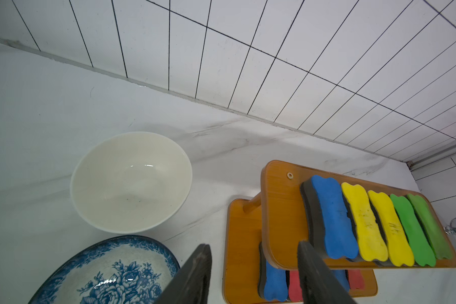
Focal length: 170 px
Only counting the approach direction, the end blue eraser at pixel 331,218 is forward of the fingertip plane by 0.051 metres.
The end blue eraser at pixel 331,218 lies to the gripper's right.
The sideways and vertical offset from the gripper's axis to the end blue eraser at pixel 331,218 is 0.074 metres right and 0.031 metres down.
